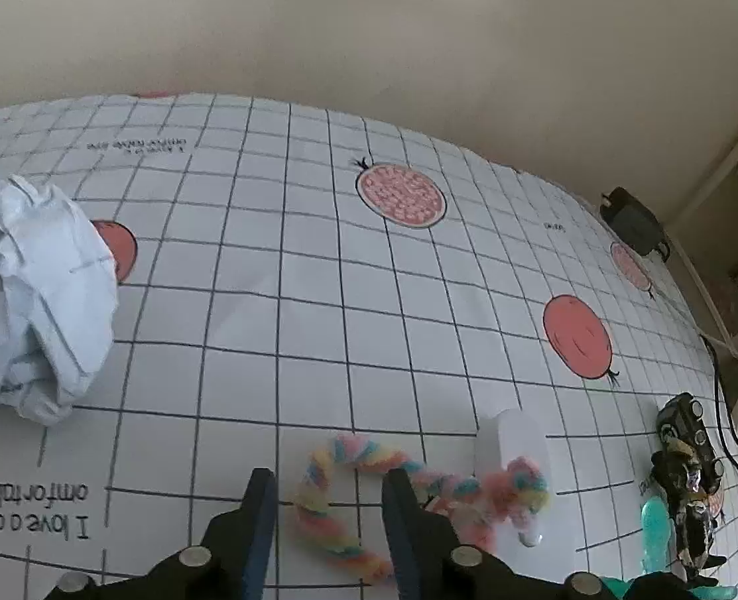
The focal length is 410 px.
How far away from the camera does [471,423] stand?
17.0 centimetres

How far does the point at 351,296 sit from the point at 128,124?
0.206m

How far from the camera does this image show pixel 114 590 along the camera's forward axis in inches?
2.08

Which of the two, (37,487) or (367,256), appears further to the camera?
(367,256)

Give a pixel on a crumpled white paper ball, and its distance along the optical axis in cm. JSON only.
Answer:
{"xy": [2, 299], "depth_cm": 8.0}

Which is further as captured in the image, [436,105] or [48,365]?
[436,105]

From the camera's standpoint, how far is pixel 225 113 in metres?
0.268

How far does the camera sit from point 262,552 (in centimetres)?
7.8

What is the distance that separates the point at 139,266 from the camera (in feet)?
0.536

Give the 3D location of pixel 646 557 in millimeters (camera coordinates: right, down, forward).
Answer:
(165, 132, 155)

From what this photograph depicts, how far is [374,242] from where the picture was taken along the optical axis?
0.222 m

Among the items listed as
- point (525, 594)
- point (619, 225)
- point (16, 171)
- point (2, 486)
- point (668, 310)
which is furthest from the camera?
point (619, 225)

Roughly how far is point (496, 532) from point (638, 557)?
132mm

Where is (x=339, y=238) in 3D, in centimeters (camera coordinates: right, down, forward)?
(-1.5, -3.3, 21.5)

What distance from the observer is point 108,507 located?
0.329 ft

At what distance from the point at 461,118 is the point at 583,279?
212 millimetres

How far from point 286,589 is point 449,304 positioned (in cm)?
15.5

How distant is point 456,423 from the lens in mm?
168

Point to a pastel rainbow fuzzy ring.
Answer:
(337, 518)
